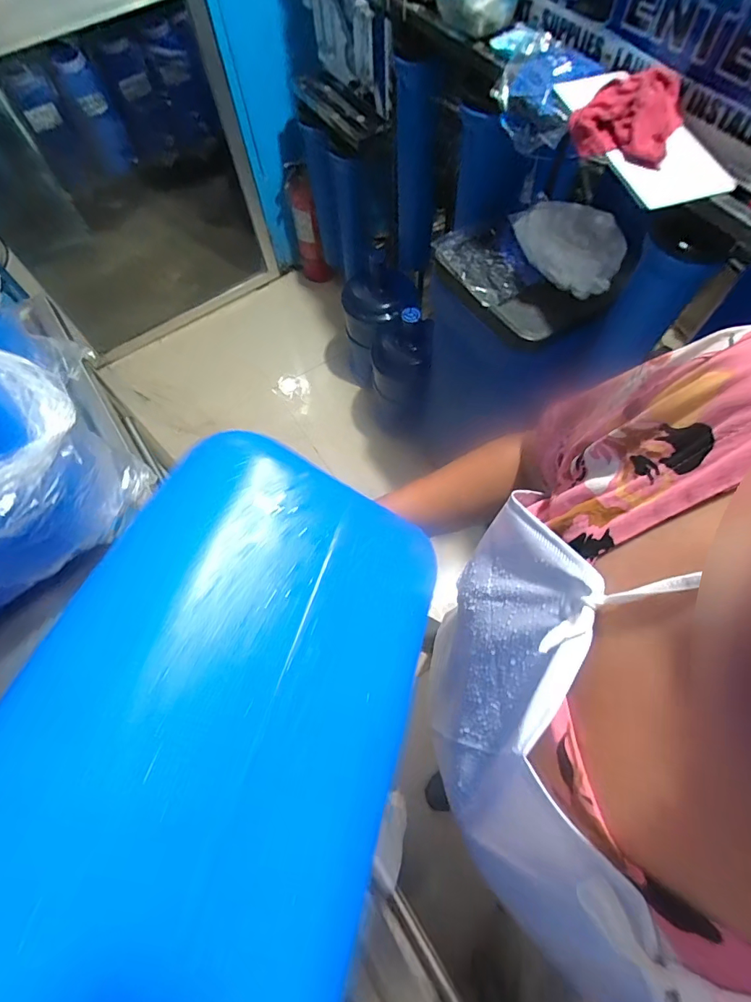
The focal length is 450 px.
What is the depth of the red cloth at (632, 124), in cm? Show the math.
Endpoints: (569, 119), (683, 119)
Actual size ~ 16.6 cm
Size in the image = 683 - 569 = 114 px
Distance from the camera = focal length * actual size / size in the image = 450 * 16.6 / 114 = 65.5 cm
